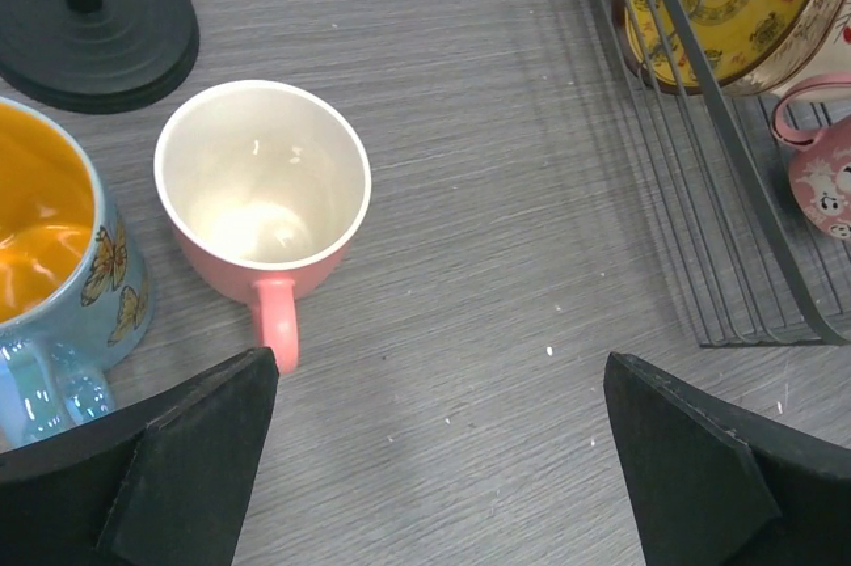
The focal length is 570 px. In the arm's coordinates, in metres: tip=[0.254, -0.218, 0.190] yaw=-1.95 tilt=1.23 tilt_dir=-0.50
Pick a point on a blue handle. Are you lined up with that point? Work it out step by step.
Blue handle: pixel (49, 393)
Going straight down, the gripper lands at: (337, 429)
Error right in the picture ≈ -0.109 m
Error up in the picture ≈ -0.002 m
Picture right, in the arm's axes = (cos(yaw), sin(yaw)) = (cos(-1.95), sin(-1.95)) = (-0.370, -0.929)
Picture up, in the arm's axes = (-sin(yaw), cos(yaw)) = (0.929, -0.370)
Move = error right × picture right + error up × picture up = -0.109 × (-0.370, -0.929) + (-0.002) × (0.929, -0.370) = (0.038, 0.102) m
New position = tip + move = (0.254, -0.218) + (0.038, 0.102) = (0.292, -0.116) m
Length of the move = √(0.038² + 0.102²) = 0.109 m
Lined up (within 0.02 m)? 0.109 ≥ 0.02, so no
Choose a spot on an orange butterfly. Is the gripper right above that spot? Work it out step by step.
Orange butterfly: pixel (110, 258)
Going straight down, the gripper lands at: (337, 429)
Error right in the picture ≈ -0.099 m
Error up in the picture ≈ 0.046 m
Picture right, in the arm's axes = (cos(yaw), sin(yaw)) = (cos(-1.95), sin(-1.95)) = (-0.370, -0.929)
Picture up, in the arm's axes = (-sin(yaw), cos(yaw)) = (0.929, -0.370)
Move = error right × picture right + error up × picture up = -0.099 × (-0.370, -0.929) + 0.046 × (0.929, -0.370) = (0.079, 0.075) m
New position = tip + move = (0.254, -0.218) + (0.079, 0.075) = (0.333, -0.143) m
Length of the move = √(0.079² + 0.075²) = 0.109 m
Lined up (within 0.02 m)? 0.109 ≥ 0.02, so no
